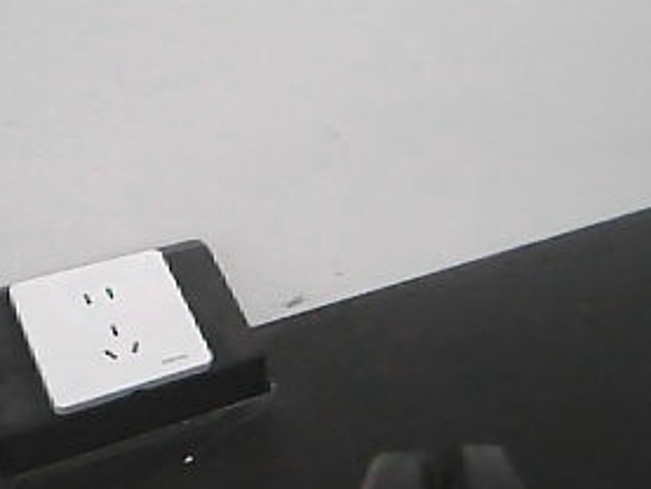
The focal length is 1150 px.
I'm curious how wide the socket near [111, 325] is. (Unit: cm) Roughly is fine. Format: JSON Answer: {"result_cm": 9}
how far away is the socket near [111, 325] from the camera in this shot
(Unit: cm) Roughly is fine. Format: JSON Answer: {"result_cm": 63}
